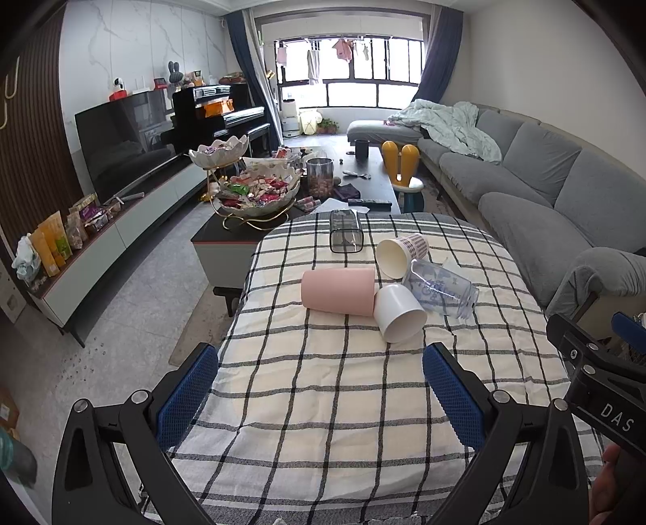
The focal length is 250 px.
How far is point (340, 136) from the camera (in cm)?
395.2
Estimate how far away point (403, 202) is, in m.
1.580
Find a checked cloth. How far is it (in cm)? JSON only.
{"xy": [319, 421], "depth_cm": 25.6}
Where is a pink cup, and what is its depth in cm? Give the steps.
Position in the image: (337, 290)
Edge pixels: (300, 291), (374, 291)
Span in pixels = 374 - 300 = 74 px
Physical span ≈ 10.5 cm
Distance from the camera = focal length × physical span / span in pixels = 250 × 10.5 / 74 = 35.5 cm
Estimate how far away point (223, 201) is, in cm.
71.8
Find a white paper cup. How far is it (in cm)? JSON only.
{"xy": [400, 316], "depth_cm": 29.9}
